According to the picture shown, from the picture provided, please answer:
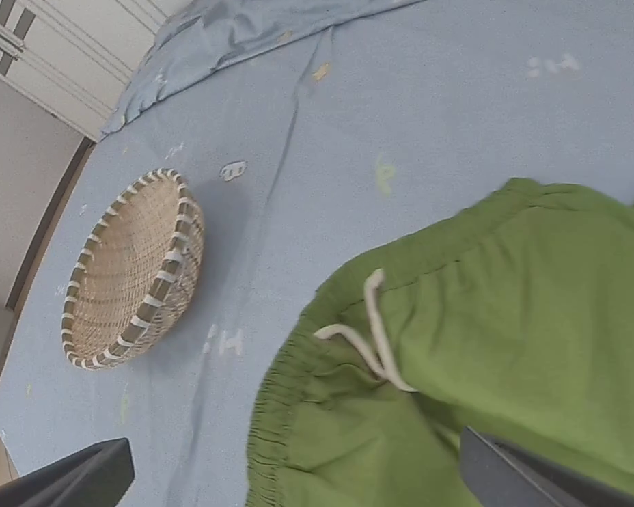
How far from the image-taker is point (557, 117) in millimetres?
268

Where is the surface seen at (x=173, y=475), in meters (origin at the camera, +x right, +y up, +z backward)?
(-0.146, -0.231, -0.310)

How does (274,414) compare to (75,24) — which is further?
(75,24)

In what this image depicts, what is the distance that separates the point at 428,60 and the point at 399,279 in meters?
0.293

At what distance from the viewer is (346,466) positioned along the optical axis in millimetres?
183

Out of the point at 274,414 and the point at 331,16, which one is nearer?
the point at 274,414

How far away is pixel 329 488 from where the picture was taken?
0.179 metres

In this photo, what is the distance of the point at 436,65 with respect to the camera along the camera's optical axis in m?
0.369

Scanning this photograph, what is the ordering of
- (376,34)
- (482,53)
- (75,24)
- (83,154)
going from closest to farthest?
(482,53) → (376,34) → (75,24) → (83,154)

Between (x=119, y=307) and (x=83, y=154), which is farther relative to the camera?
(x=83, y=154)

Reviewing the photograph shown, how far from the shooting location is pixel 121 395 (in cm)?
40.9

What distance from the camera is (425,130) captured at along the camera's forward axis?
13.30 inches

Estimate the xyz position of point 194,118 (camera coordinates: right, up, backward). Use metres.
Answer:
(-0.239, 0.269, -0.651)

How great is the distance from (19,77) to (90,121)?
19.57 inches

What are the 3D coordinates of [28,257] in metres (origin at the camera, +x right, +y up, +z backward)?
(-2.452, -0.009, -2.450)

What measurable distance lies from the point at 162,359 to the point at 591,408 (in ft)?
1.358

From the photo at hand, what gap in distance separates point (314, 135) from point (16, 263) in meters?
3.188

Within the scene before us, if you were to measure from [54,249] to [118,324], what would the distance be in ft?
1.976

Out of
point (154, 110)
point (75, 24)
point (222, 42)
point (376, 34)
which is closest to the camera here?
point (376, 34)

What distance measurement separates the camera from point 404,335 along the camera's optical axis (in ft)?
0.722

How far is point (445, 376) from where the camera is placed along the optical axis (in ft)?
0.650

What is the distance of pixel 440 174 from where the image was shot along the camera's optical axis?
30.8cm

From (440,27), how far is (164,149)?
21.34 inches
